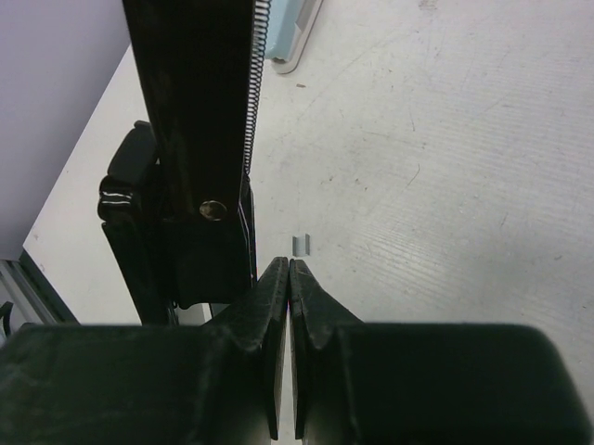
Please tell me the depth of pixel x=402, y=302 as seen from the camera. The camera is 0.246 metres from pixel x=402, y=302.
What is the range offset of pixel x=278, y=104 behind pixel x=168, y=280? 0.236 metres behind.
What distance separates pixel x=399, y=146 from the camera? I'd say 0.282 metres.
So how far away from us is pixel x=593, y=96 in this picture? The depth is 0.223 metres.
